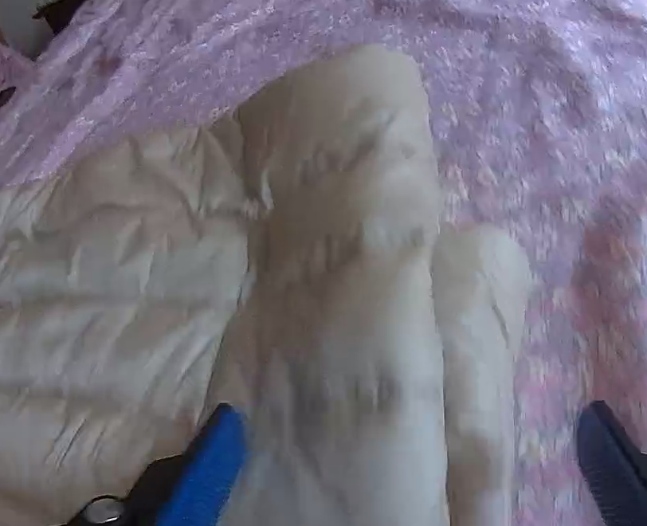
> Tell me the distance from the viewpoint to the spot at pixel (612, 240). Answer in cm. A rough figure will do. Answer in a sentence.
In camera coordinates, the spot at pixel (612, 240) has a depth of 19 centimeters.
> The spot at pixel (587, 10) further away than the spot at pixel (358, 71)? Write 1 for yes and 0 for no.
1
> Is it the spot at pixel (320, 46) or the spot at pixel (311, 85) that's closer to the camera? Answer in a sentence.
Depth-wise, of the spot at pixel (320, 46) and the spot at pixel (311, 85), the nearer is the spot at pixel (311, 85).
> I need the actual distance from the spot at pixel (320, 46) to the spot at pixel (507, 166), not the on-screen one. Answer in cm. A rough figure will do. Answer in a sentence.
A string stretched from the spot at pixel (320, 46) to the spot at pixel (507, 166) would measure 23 centimeters.
